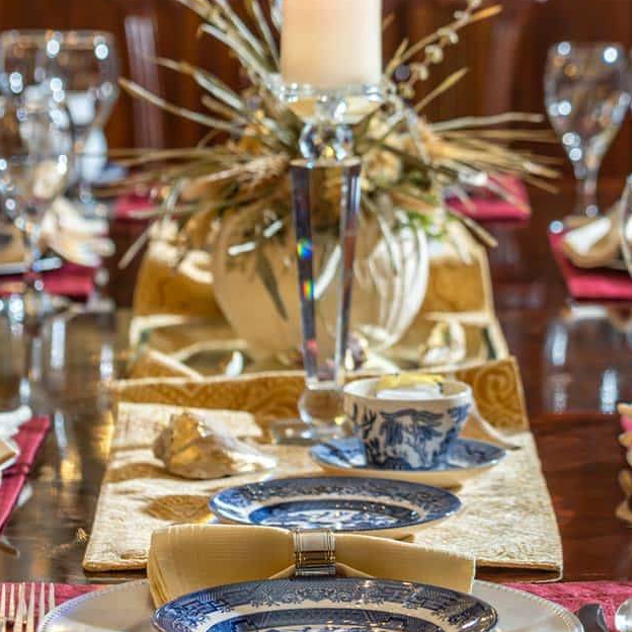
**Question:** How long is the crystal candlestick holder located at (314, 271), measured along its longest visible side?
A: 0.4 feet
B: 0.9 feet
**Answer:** B

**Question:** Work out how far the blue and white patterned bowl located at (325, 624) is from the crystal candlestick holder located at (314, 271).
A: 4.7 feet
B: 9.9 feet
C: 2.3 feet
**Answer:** C

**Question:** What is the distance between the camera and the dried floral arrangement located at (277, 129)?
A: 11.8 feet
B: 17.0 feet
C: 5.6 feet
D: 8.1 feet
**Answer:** D

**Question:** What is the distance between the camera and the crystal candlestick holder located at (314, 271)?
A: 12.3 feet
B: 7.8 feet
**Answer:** B

